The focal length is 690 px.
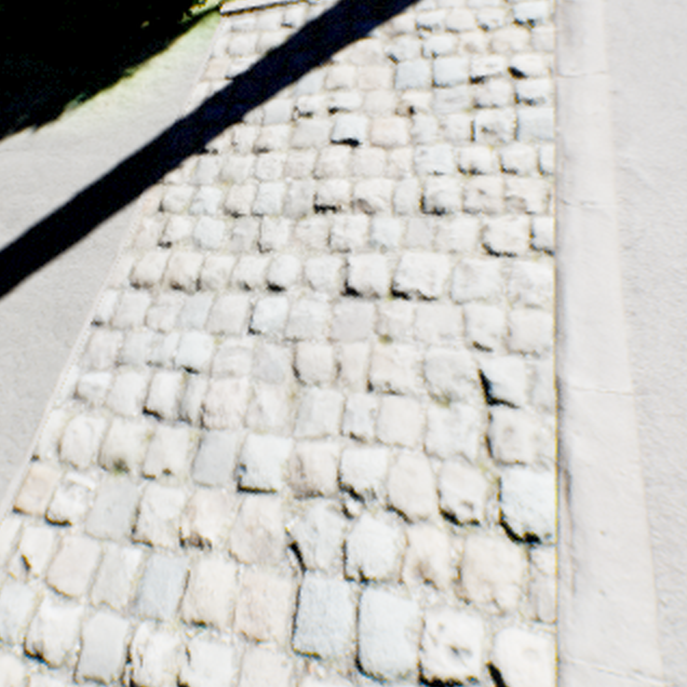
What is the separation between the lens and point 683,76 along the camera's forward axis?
5280mm

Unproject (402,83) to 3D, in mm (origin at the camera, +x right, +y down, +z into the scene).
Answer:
(513, -2246, 5790)

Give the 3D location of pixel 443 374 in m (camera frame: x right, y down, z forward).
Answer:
(0.57, 0.15, 4.37)

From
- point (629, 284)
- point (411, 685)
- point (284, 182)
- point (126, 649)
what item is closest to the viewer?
point (411, 685)

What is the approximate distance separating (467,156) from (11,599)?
422 cm

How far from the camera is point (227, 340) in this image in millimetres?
4760

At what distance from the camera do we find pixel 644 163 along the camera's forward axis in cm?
494

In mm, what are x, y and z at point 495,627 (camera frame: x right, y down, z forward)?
(664, 1268, 3708)

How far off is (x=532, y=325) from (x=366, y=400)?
3.64 feet

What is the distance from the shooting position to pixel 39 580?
4.17 metres

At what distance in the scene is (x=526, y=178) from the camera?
5.05 metres

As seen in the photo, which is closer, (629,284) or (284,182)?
(629,284)

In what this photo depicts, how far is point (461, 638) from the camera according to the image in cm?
370

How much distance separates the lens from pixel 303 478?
164 inches

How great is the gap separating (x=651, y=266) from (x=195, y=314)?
2.95m

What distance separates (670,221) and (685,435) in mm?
1422

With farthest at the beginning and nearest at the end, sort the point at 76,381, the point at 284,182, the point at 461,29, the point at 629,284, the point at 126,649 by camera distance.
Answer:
the point at 461,29, the point at 284,182, the point at 76,381, the point at 629,284, the point at 126,649

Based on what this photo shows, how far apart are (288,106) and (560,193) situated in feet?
7.96

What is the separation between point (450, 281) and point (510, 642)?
2.03 metres

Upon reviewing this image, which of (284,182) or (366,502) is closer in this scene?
(366,502)

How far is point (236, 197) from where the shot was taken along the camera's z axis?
5.46 m

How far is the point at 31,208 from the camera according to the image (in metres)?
5.92
